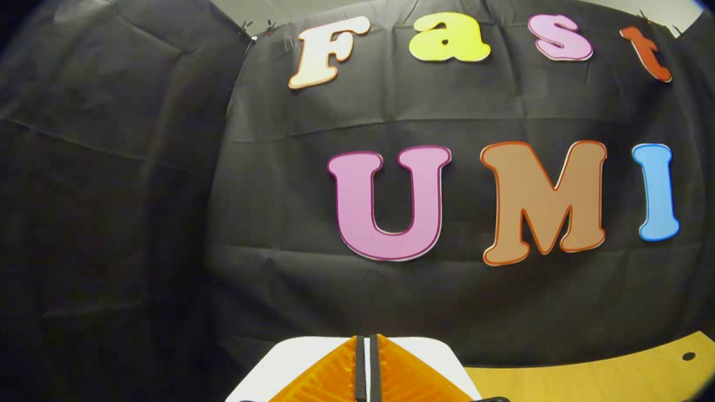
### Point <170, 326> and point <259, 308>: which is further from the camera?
Point <259, 308>.

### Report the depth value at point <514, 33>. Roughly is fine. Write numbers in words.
Twenty-two inches.

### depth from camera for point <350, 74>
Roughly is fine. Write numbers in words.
Twenty-nine inches.

